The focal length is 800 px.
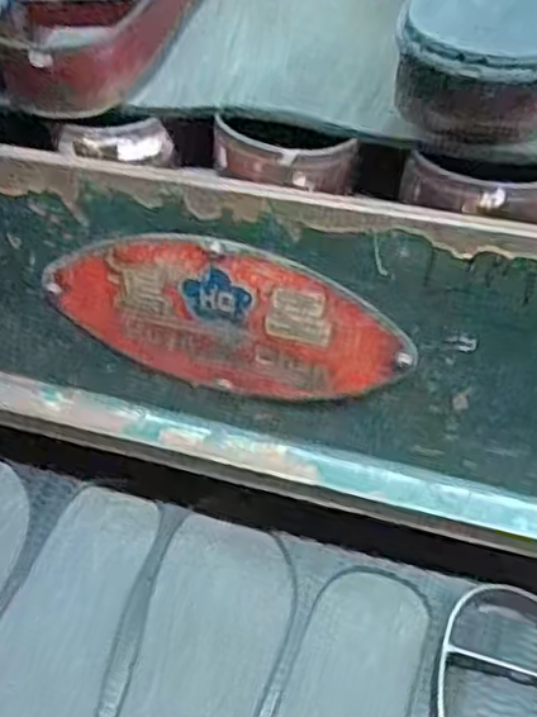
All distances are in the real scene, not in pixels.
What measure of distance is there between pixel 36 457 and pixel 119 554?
11.9 centimetres

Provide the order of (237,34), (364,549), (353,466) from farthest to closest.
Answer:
(364,549), (353,466), (237,34)

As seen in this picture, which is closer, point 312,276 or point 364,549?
point 312,276

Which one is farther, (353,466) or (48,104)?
(353,466)

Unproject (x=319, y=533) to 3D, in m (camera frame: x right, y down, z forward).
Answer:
(0.040, 0.140, 0.633)

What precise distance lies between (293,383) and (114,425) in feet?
0.518

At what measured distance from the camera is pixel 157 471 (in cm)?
65.5

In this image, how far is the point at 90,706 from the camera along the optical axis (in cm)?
55.0

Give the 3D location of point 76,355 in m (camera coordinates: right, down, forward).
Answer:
(-0.142, -0.002, 0.586)

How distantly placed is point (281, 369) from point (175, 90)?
18.1cm

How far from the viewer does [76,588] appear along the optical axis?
610mm

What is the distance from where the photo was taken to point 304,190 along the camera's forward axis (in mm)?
437

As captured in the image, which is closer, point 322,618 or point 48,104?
point 48,104

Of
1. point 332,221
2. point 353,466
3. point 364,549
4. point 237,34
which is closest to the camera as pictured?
point 332,221

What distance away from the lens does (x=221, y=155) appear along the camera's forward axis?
0.447m

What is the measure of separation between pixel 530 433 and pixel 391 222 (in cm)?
17.2

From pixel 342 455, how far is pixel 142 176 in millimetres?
240

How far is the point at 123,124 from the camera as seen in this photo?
447mm

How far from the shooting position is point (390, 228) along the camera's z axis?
1.407 ft

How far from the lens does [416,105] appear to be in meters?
0.437

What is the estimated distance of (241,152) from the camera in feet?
1.423

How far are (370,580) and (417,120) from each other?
13.52 inches

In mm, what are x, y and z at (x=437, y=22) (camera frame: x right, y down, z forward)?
(71, -143, 367)
